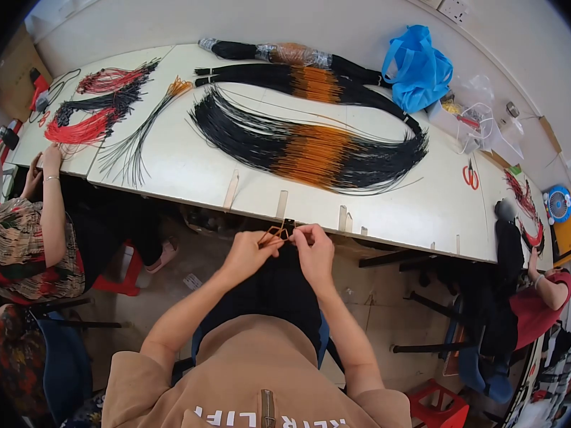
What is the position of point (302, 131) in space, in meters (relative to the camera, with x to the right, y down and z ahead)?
(0.038, -0.192, 0.481)

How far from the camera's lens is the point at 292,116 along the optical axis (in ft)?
1.65

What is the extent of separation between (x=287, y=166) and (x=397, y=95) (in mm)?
450

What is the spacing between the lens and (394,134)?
530 millimetres

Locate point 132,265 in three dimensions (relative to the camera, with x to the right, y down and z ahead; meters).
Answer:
(-0.791, 0.256, 0.902)

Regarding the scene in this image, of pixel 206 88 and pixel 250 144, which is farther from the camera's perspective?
pixel 206 88

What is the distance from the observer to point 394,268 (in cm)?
119.5

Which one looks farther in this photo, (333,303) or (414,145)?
(414,145)

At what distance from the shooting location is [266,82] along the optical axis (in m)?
0.51

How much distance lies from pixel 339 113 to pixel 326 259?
0.38 m

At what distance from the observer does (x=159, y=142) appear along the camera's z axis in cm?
44.0

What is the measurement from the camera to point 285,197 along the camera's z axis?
43.3 centimetres

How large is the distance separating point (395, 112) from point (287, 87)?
1.082 ft

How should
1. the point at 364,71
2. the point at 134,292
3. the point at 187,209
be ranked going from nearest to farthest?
the point at 364,71 → the point at 187,209 → the point at 134,292

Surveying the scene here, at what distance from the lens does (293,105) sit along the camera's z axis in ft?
1.69

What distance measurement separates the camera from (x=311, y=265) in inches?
14.32

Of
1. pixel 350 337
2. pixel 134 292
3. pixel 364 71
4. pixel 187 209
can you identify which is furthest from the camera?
pixel 134 292

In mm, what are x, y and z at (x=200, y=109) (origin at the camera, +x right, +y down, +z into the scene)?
(-217, -266, 479)

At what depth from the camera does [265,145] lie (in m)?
0.45

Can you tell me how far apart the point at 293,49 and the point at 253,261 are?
58.7 centimetres

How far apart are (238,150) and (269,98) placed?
0.18m

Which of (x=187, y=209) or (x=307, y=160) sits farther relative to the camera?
(x=187, y=209)

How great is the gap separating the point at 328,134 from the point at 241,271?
1.184 feet
